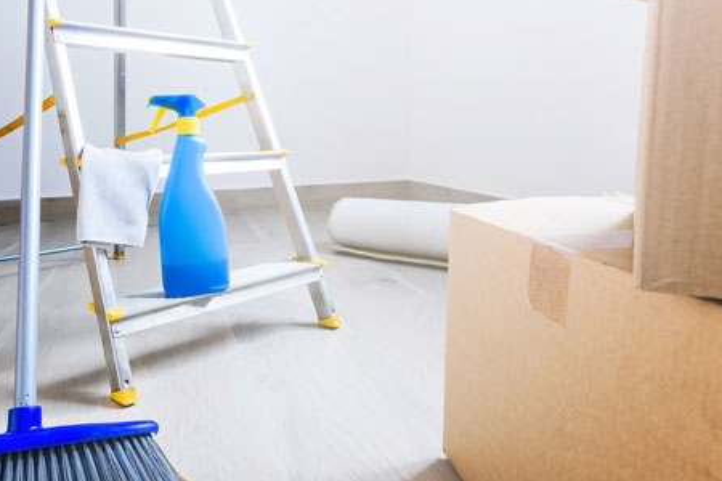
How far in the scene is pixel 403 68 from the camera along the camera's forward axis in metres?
2.31

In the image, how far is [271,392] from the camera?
0.81m

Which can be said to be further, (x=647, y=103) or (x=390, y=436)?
(x=390, y=436)

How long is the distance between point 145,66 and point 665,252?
1.88 metres

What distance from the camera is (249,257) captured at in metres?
1.49

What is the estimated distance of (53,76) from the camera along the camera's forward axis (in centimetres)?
77

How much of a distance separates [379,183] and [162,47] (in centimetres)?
153

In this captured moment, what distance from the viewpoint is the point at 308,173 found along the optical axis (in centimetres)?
226

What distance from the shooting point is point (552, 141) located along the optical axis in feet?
5.21

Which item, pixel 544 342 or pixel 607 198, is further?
pixel 607 198

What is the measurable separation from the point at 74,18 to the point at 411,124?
1.28 meters

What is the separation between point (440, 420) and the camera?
753 millimetres

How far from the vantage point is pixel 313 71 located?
219 centimetres

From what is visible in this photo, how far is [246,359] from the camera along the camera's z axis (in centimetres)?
91

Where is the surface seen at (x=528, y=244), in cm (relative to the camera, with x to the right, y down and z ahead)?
(13, 0, 49)

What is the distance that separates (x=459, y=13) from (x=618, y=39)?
0.68m

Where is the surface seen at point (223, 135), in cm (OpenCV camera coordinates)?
(-51, -38, 206)

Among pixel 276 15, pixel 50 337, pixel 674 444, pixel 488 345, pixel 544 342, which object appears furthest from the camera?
pixel 276 15

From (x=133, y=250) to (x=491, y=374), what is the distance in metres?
1.29

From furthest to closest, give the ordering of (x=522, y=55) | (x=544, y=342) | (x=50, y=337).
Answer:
(x=522, y=55) > (x=50, y=337) > (x=544, y=342)

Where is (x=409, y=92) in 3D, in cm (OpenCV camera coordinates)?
(17, -58, 232)

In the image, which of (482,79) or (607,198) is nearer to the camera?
(607,198)

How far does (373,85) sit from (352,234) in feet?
3.12
